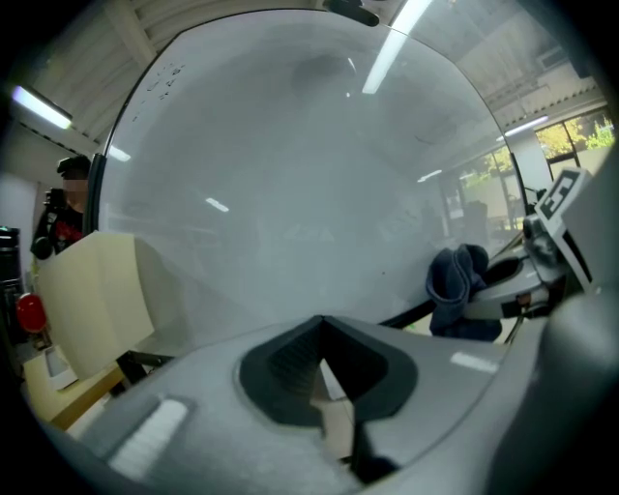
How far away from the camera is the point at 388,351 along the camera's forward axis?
0.186 ft
